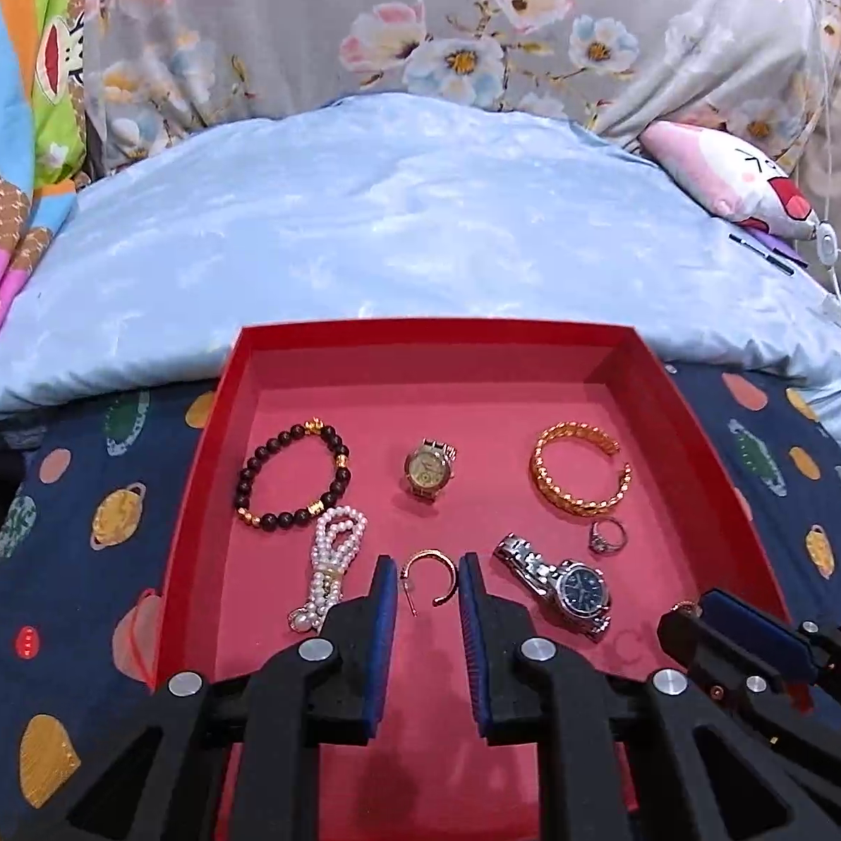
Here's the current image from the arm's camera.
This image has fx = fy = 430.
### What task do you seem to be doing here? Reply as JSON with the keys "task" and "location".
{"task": "picking up or arranging jewelry", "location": "red box on a bed"}

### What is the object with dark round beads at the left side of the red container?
A beaded bracelet

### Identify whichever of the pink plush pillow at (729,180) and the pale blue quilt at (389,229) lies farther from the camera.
The pink plush pillow is farther.

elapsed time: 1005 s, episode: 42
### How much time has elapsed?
1005 s

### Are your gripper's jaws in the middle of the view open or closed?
The jaws are open, with a gap between them.

